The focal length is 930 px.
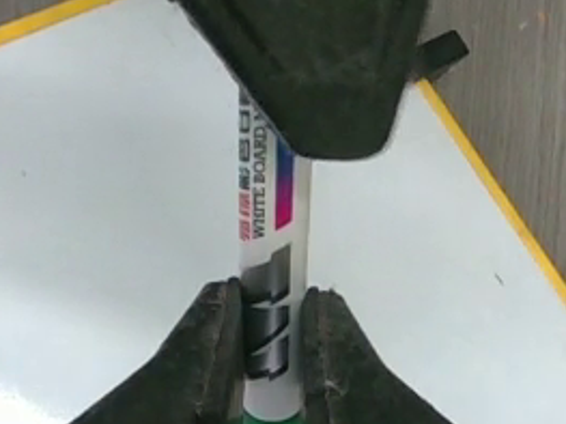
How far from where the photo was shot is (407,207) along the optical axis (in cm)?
37.2

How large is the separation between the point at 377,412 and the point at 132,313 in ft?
0.74

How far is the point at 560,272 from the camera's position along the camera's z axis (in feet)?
1.37

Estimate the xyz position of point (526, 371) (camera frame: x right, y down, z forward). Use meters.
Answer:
(0.096, 0.063, 0.369)

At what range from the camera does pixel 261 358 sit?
0.464 feet

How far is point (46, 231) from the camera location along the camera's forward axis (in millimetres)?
305

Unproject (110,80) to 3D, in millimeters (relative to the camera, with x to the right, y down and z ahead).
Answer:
(-62, -47, 334)

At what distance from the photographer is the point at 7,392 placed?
283 mm

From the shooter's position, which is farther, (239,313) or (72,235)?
(72,235)

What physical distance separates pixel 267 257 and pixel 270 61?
0.128ft

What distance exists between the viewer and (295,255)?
0.14m

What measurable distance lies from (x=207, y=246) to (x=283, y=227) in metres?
0.20

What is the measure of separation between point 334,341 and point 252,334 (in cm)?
2.9

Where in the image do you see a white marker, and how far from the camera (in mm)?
[265, 315], 139 mm

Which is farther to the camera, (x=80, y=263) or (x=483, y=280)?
(x=483, y=280)

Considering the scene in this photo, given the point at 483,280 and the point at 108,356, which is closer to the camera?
the point at 108,356

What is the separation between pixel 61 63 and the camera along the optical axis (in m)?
0.33

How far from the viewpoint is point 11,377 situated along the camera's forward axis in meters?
0.28
